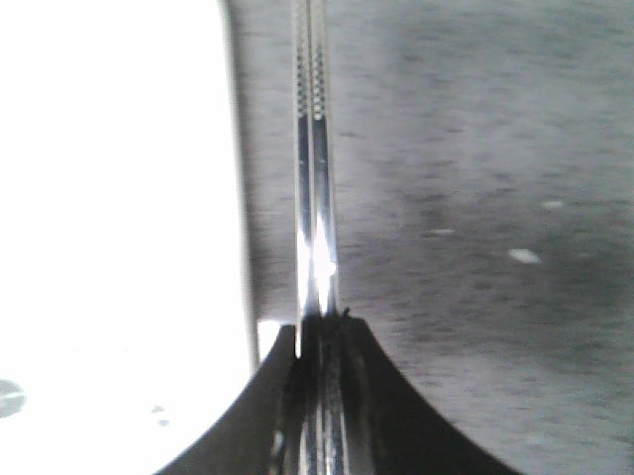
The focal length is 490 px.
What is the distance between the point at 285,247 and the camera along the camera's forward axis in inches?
7.53

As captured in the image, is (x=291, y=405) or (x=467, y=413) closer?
(x=291, y=405)

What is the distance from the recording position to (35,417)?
0.662 feet

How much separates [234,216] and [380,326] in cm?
7.1

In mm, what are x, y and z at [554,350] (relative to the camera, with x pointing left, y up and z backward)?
(-89, -46, -182)

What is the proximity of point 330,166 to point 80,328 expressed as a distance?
0.464 ft

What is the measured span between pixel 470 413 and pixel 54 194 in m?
0.184

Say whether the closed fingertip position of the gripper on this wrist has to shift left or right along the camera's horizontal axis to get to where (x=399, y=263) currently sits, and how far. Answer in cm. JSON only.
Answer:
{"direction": "right", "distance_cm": 3.0}

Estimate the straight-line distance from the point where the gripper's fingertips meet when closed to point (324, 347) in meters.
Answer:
0.013

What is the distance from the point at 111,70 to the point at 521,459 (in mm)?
217

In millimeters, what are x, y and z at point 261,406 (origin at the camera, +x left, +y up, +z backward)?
(9, -29, -79)

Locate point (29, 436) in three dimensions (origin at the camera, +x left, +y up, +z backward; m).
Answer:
(0.117, -0.087, -0.202)

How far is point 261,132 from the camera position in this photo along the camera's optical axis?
191mm

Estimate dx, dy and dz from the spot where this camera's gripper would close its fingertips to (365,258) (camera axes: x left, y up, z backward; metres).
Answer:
(-0.017, 0.019, -0.072)

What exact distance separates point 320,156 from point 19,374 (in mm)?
171

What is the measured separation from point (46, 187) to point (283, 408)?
0.165m

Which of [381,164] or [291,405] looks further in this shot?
[381,164]

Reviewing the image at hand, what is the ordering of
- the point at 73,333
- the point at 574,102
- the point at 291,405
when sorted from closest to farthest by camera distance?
the point at 291,405 < the point at 574,102 < the point at 73,333

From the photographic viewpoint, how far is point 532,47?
0.180m

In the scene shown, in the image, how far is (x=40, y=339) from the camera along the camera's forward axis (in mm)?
201

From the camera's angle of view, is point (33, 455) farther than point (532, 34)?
Yes

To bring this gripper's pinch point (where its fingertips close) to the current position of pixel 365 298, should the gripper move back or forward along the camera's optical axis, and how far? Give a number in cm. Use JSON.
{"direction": "forward", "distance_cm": 7.2}

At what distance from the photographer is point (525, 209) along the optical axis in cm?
18.2

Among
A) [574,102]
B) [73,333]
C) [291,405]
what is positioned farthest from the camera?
[73,333]

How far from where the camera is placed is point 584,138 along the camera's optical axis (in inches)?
7.05

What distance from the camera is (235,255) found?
0.622 ft

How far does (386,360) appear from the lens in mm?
93
